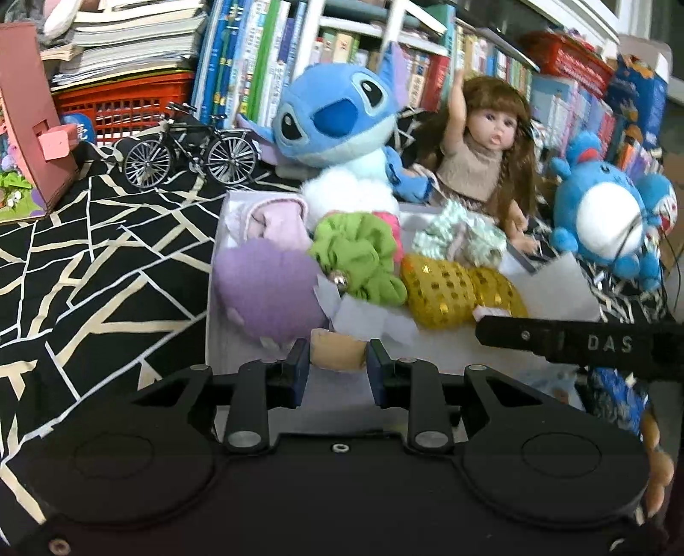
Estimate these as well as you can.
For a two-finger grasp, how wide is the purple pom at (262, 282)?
about 5.9 cm
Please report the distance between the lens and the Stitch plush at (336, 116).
about 30.8 cm
